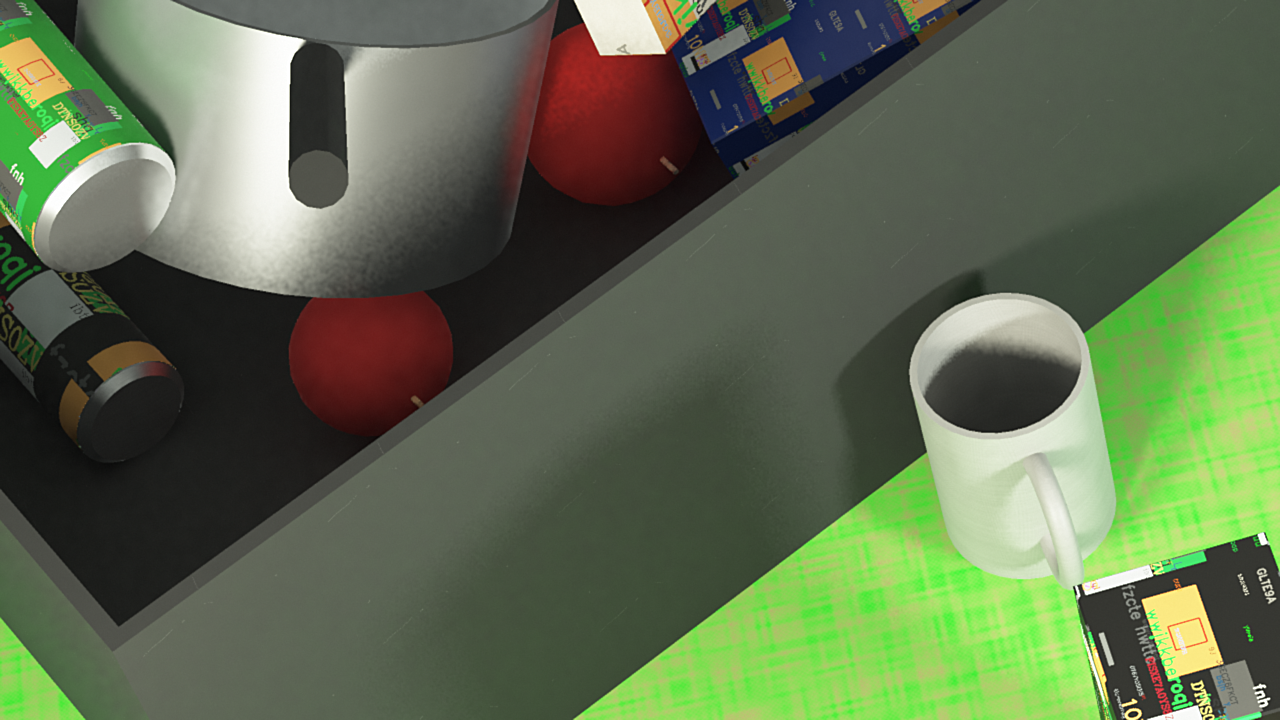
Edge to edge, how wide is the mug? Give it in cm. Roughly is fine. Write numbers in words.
Seven centimetres.
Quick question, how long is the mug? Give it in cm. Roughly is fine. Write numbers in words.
Twelve centimetres.
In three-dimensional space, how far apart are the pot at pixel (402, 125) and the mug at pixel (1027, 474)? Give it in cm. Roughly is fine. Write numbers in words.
Twenty-nine centimetres.
